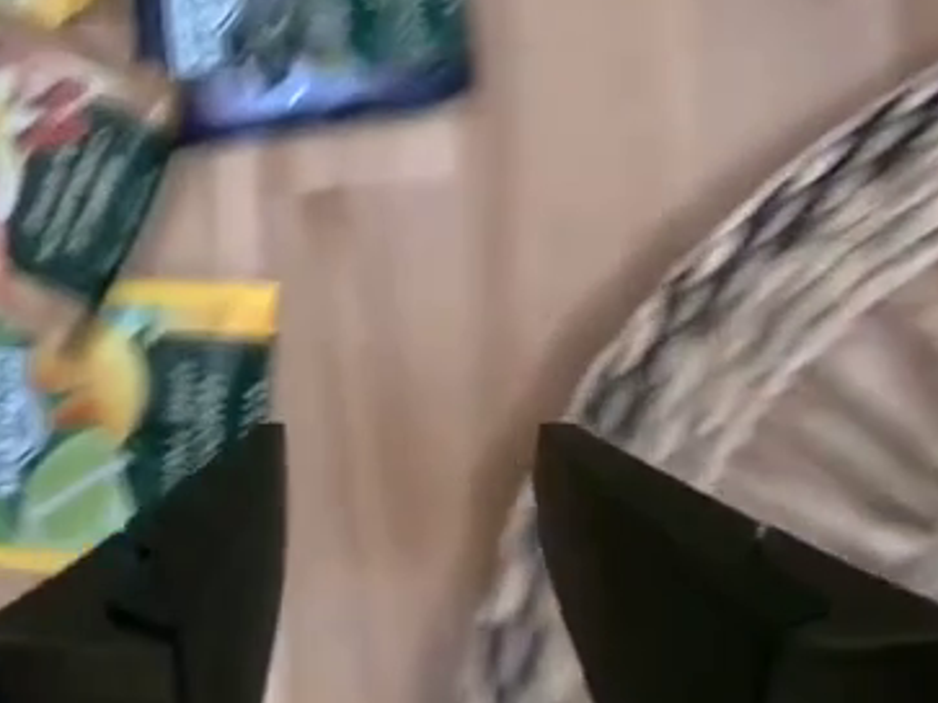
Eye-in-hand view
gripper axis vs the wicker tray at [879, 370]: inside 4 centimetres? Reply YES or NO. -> NO.
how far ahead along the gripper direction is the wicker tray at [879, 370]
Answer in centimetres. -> 5 centimetres.
